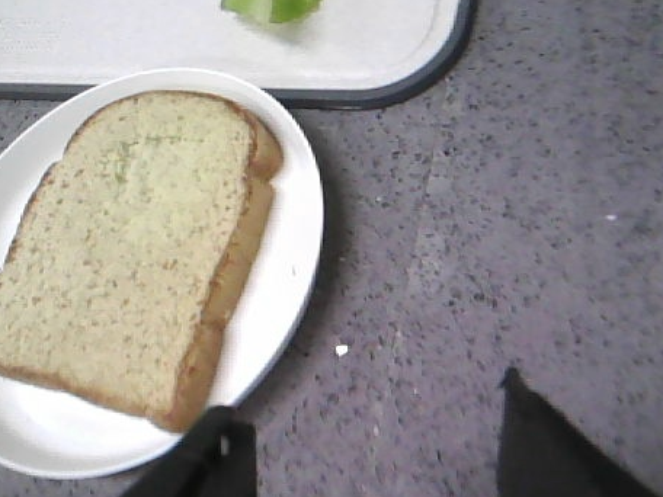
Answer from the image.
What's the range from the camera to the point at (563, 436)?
approximately 94 mm
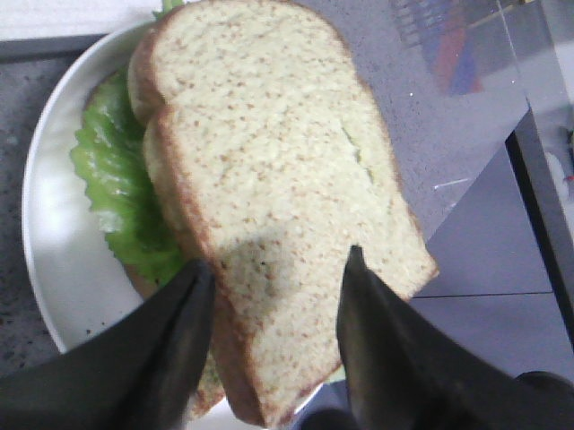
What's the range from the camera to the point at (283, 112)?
approximately 163 mm
